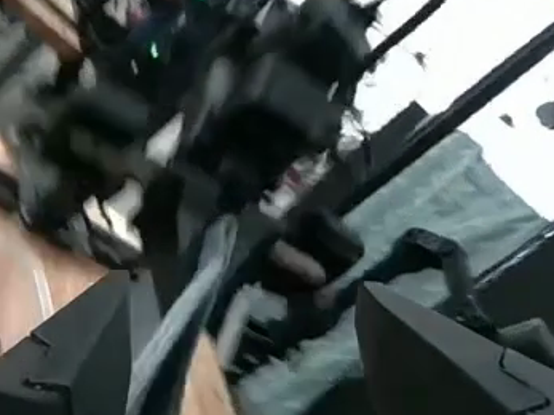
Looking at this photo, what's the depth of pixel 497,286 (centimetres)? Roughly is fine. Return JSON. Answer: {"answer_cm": 263}
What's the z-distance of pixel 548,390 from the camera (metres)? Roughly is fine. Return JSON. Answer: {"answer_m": 0.07}
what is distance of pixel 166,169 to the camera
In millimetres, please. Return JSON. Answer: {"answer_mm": 273}
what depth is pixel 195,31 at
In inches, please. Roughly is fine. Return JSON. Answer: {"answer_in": 79}
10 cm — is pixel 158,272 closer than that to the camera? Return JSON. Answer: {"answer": false}
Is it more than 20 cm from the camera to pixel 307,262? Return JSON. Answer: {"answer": true}
